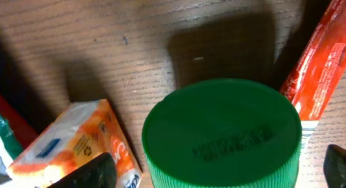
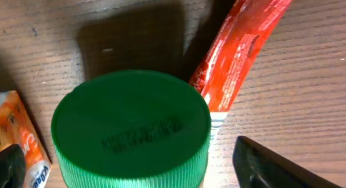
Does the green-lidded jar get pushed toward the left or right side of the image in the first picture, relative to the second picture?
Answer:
right
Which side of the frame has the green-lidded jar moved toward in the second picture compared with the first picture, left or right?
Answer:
left
